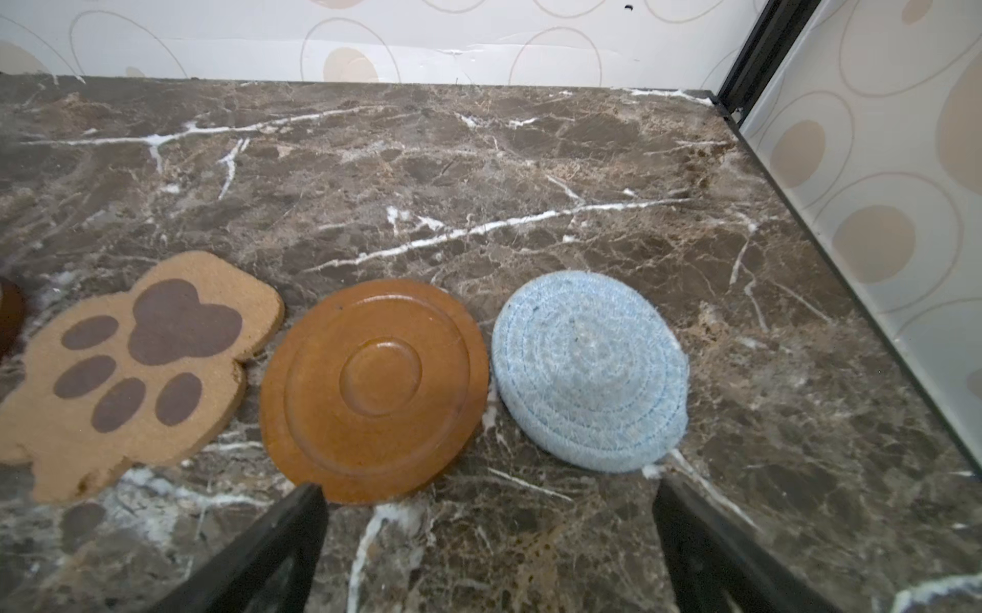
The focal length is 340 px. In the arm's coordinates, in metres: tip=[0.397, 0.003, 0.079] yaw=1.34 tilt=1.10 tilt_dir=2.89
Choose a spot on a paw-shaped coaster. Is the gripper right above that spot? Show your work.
Paw-shaped coaster: at (131, 390)
Spot straight below the gripper: (482, 527)
Offset right in the image ≈ -0.170 m
Offset up in the image ≈ 0.054 m
Image right, in the arm's axes = (cos(yaw), sin(yaw)) = (cos(1.34), sin(1.34)) = (0.229, 0.973)
Image up, in the arm's axes = (-sin(yaw), cos(yaw)) = (-0.973, 0.229)
Move = offset right * image right + offset up * image up = -0.170 * (0.229, 0.973) + 0.054 * (-0.973, 0.229) = (-0.091, -0.153) m
Goal = tip + move = (0.397, 0.003) + (-0.091, -0.153) = (0.306, -0.150) m
Length of the move = sqrt((-0.091)^2 + (-0.153)^2) = 0.178 m
Lined up (within 0.02 m)? 0.178 >= 0.02, so no
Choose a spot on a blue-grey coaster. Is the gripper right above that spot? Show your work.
Blue-grey coaster: at (588, 358)
Spot straight below the gripper: (482, 527)
Offset right in the image ≈ 0.057 m
Offset up in the image ≈ 0.072 m
Image right, in the arm's axes = (cos(yaw), sin(yaw)) = (cos(1.34), sin(1.34)) = (0.229, 0.973)
Image up, in the arm's axes = (-sin(yaw), cos(yaw)) = (-0.973, 0.229)
Move = offset right * image right + offset up * image up = 0.057 * (0.229, 0.973) + 0.072 * (-0.973, 0.229) = (-0.057, 0.072) m
Goal = tip + move = (0.397, 0.003) + (-0.057, 0.072) = (0.340, 0.075) m
Length of the move = sqrt((-0.057)^2 + 0.072^2) = 0.092 m
Lined up (within 0.02 m)? 0.092 >= 0.02, so no
